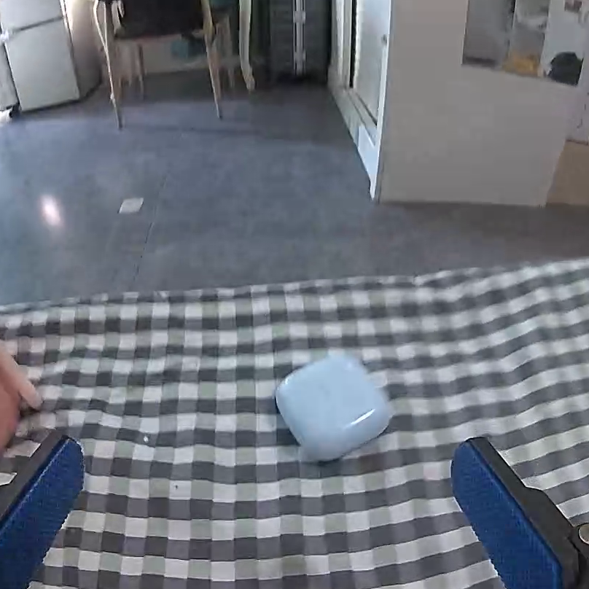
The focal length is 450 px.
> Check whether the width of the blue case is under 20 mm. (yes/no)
no
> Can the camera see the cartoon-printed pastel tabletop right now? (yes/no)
no
